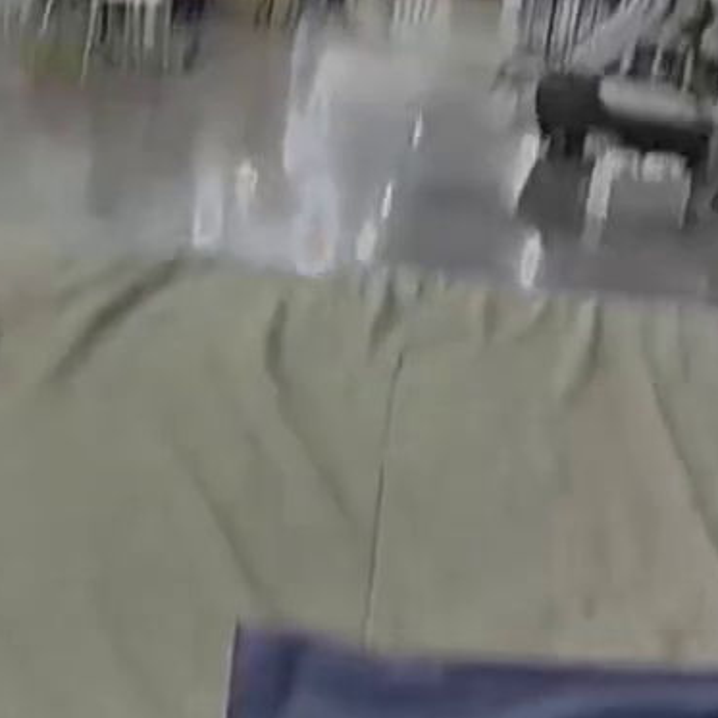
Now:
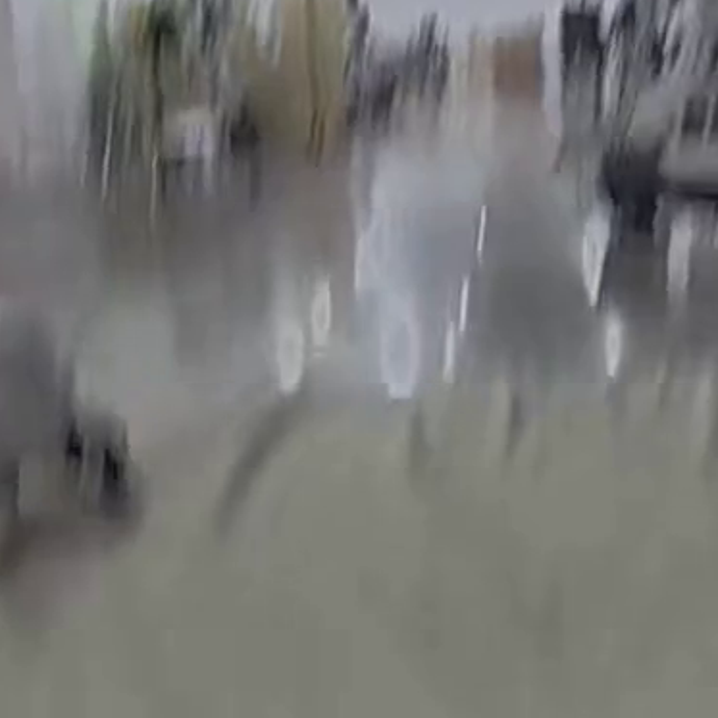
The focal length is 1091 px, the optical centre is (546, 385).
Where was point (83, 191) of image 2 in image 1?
[21, 29]
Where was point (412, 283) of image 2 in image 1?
[339, 170]
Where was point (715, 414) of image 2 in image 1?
[589, 346]
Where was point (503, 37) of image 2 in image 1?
out of view
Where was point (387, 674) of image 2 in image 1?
[195, 557]
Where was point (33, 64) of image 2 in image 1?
out of view
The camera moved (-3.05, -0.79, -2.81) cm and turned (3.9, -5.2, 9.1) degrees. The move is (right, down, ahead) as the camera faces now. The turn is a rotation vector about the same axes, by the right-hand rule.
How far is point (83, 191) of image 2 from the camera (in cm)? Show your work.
Match in image 1: (21, 29)
Lens distortion: too large to triangulate
Depth ≈ 629.2 cm
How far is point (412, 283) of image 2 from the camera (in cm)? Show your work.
Match in image 1: (339, 170)
Lens distortion: small
Without the rotation = (339, 170) rotated by (-3.9, 5.2, -9.1) degrees = (417, 275)
Disparity in y = 275 - 283 = -8 px, too small to triangulate
Depth ≈ 400.1 cm
